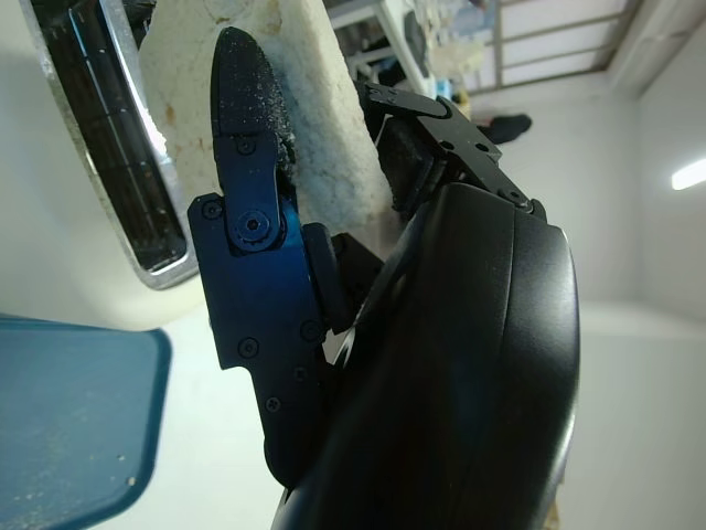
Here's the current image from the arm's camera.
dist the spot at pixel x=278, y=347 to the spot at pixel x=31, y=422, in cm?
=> 31.2 cm
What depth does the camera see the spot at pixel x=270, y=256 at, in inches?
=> 2.7 in
